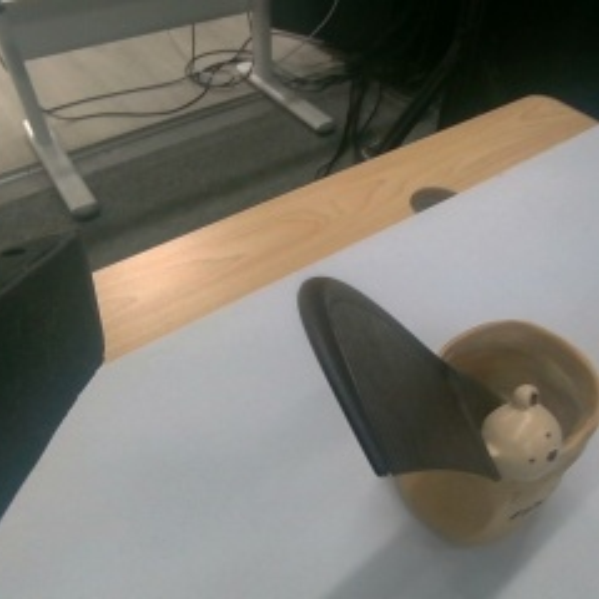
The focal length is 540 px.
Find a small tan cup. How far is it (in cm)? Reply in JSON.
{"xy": [510, 355], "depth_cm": 25.9}
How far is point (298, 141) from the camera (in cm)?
165.9
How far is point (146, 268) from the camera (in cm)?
39.8
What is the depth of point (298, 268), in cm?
40.5
